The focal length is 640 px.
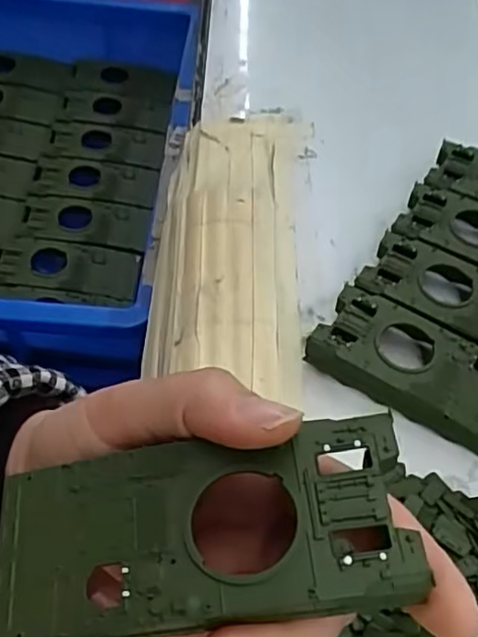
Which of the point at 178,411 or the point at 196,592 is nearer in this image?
the point at 196,592

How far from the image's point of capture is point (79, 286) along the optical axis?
453mm

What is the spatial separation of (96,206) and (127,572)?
400 millimetres

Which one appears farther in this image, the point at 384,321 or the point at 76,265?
the point at 76,265

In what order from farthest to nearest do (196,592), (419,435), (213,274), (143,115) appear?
(143,115) > (213,274) > (419,435) > (196,592)

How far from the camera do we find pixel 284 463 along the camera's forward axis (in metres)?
0.158

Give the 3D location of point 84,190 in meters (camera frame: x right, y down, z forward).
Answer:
(-0.123, -0.101, 0.518)

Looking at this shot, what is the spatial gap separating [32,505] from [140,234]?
0.345 metres

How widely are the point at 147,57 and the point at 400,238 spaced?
1.224 feet

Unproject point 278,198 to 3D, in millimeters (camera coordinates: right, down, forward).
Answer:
(23, -71, 389)

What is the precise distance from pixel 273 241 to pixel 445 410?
140 mm

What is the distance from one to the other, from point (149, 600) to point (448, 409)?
180 mm

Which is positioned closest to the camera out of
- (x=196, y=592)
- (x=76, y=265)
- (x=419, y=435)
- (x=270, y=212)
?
(x=196, y=592)

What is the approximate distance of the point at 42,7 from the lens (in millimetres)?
589

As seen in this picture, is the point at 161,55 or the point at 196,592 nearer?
the point at 196,592

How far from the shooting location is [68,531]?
6.19 inches

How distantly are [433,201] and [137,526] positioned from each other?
277 millimetres

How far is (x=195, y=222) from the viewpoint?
0.369 m

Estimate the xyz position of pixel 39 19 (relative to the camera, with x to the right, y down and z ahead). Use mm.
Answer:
(-180, -267, 600)

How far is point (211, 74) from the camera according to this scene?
1.532ft

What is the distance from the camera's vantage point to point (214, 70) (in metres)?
0.469

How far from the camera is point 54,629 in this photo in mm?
144

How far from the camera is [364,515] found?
5.82 inches
